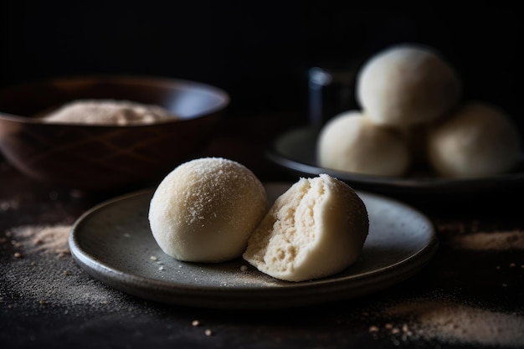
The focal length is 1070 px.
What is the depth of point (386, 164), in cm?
67.2
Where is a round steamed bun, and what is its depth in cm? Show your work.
Position in the image: (310, 231)
Endpoints: (253, 264), (362, 201)
Size in pixels = √((362 - 253)² + (264 - 201)²) = 126 px
Actual size ≈ 6.0 cm
Distance = focal length × actual size / size in pixels = 1070 × 6.0 / 126 = 51.0 cm
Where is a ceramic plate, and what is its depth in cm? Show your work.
Position in the image: (230, 281)
Endpoints: (74, 259), (428, 259)
Size in pixels = 428 - 74 = 354 px
Actual size ≈ 17.3 cm
Distance = focal length × actual size / size in pixels = 1070 × 17.3 / 354 = 52.3 cm
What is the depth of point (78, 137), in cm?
61.5
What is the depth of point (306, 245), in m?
0.501
